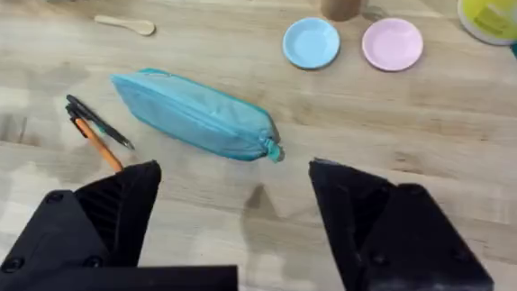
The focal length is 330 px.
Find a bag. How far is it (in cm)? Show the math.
Location: (215, 122)
Edge pixels: (111, 80), (280, 148)
Span in the image = sqrt((280 - 111)**2 + (148 - 80)**2) = 182 px
True span ~ 23.4 cm
Depth = focal length * true span / span in the image = 330 * 23.4 / 182 = 42.4 cm
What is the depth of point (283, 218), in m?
0.443
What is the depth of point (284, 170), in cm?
45.5
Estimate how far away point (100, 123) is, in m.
0.508
